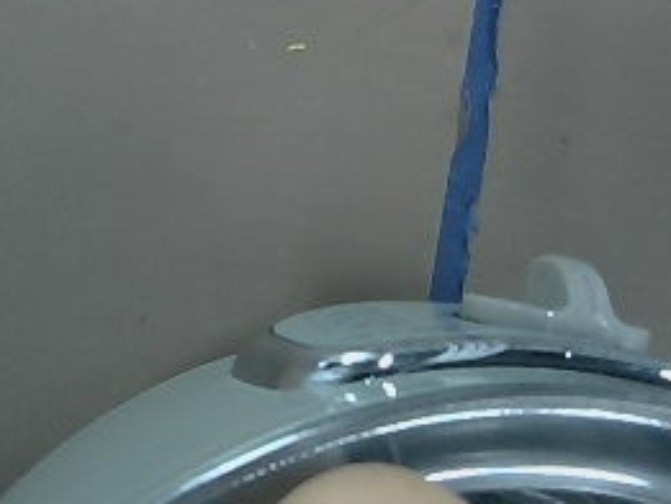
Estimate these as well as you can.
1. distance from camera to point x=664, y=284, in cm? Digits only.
34.4
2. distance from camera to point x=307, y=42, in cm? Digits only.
32.5
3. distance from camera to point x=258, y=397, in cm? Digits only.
22.9
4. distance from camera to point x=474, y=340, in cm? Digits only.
20.7
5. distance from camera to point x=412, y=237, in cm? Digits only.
32.9
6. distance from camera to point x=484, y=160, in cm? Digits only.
33.5
